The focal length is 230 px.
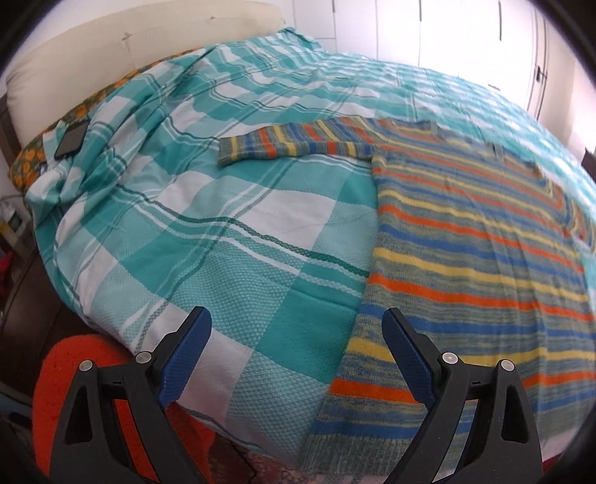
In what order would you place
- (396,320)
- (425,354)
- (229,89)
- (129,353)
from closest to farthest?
(425,354) < (396,320) < (129,353) < (229,89)

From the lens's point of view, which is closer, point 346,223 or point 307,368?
point 307,368

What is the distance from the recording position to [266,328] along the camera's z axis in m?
0.143

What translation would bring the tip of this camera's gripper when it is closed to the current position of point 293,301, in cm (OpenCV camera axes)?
(-0.1, 0.5, 3.0)

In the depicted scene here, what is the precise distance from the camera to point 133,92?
0.307 metres

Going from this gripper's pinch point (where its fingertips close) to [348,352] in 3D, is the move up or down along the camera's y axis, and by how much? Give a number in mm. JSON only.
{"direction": "down", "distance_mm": 33}

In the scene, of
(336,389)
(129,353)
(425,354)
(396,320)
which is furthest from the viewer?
(129,353)

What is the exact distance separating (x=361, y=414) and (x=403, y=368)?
52 millimetres

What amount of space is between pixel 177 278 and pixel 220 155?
233mm

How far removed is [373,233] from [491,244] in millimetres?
136

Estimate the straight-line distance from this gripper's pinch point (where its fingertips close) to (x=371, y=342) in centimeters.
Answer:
5.8

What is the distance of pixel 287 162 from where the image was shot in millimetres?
295

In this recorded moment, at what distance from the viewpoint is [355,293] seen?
0.535 feet

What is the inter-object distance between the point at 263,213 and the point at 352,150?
0.564ft

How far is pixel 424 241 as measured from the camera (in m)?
0.187

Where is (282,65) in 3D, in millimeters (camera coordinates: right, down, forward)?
(-48, -699, 688)

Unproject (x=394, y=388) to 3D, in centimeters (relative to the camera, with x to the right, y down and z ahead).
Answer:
(6.2, 8.8, 11.4)

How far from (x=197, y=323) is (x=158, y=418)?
0.183 ft

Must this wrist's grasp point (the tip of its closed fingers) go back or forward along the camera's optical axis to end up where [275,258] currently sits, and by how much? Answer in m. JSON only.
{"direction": "forward", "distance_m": 0.057}

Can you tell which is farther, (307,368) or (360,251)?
(360,251)

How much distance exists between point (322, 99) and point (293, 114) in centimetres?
11.8

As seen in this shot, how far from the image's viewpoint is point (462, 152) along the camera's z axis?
0.987 ft

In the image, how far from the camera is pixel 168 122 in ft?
1.180

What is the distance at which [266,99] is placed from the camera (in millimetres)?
469

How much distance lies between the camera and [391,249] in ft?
0.602

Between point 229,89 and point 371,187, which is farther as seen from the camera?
point 229,89

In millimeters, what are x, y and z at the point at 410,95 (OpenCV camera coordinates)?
(338, -442, 506)
